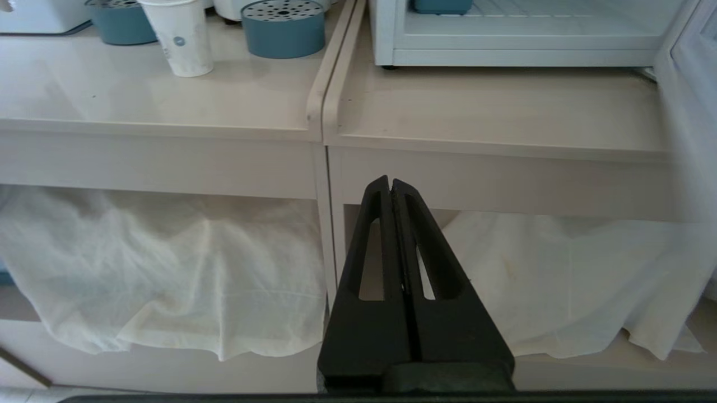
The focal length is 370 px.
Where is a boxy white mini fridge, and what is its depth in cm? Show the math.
Location: (504, 47)
Edges: (372, 33), (666, 33)
Size in the image = 666 − 372 = 294 px
Actual size ≈ 35.0 cm
Depth = focal length × actual size ÷ size in the image = 370 × 35.0 ÷ 294 = 44.0 cm
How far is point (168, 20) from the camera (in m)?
0.420
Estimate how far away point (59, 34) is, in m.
0.595
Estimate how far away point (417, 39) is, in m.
0.441
